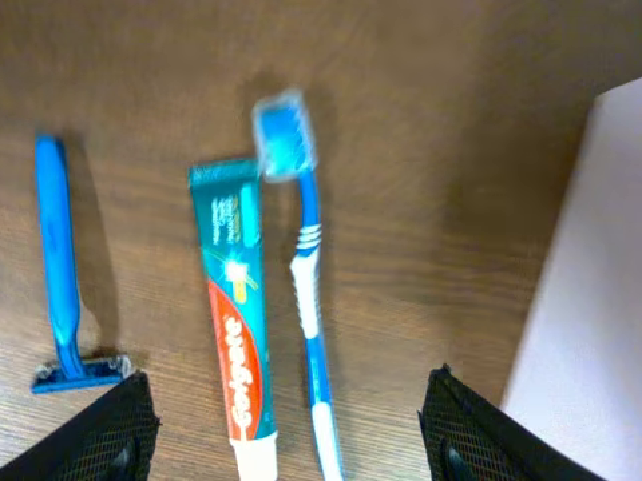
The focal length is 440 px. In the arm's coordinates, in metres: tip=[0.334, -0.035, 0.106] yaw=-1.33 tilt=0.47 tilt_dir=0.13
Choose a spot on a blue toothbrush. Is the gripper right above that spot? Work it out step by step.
Blue toothbrush: at (305, 267)
Where the gripper would land: (276, 314)
Error right in the picture ≈ 0.013 m
Error up in the picture ≈ 0.023 m
Picture right, in the arm's axes = (cos(yaw), sin(yaw)) = (cos(-1.33), sin(-1.33)) = (0.238, -0.971)
Picture up, in the arm's axes = (-sin(yaw), cos(yaw)) = (0.971, 0.238)
Move = error right × picture right + error up × picture up = 0.013 × (0.238, -0.971) + 0.023 × (0.971, 0.238) = (0.025, -0.007) m
Target = tip + move = (0.334, -0.035) + (0.025, -0.007) = (0.359, -0.042) m
Distance to move = √(0.025² + (-0.007)²) = 0.026 m
Lined up (within 0.02 m)? 0.026 ≥ 0.02, so no
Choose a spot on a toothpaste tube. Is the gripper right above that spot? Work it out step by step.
Toothpaste tube: at (236, 340)
Where the gripper would land: (276, 314)
Error right in the picture ≈ -0.018 m
Error up in the picture ≈ -0.009 m
Picture right, in the arm's axes = (cos(yaw), sin(yaw)) = (cos(-1.33), sin(-1.33)) = (0.238, -0.971)
Picture up, in the arm's axes = (-sin(yaw), cos(yaw)) = (0.971, 0.238)
Move = error right × picture right + error up × picture up = -0.018 × (0.238, -0.971) + (-0.009) × (0.971, 0.238) = (-0.013, 0.015) m
Target = tip + move = (0.334, -0.035) + (-0.013, 0.015) = (0.321, -0.020) m
Distance to move = √((-0.013)² + 0.015²) = 0.01985 m
Lined up (within 0.02 m)? 0.01985 < 0.02, so yes
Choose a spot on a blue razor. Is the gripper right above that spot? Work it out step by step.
Blue razor: at (58, 273)
Where the gripper would land: (276, 314)
Error right in the picture ≈ -0.095 m
Error up in the picture ≈ 0.019 m
Picture right, in the arm's axes = (cos(yaw), sin(yaw)) = (cos(-1.33), sin(-1.33)) = (0.238, -0.971)
Picture up, in the arm's axes = (-sin(yaw), cos(yaw)) = (0.971, 0.238)
Move = error right × picture right + error up × picture up = -0.095 × (0.238, -0.971) + 0.019 × (0.971, 0.238) = (-0.004, 0.097) m
Target = tip + move = (0.334, -0.035) + (-0.004, 0.097) = (0.330, 0.062) m
Distance to move = √((-0.004)² + 0.097²) = 0.097 m
Lined up (within 0.02 m)? 0.097 ≥ 0.02, so no
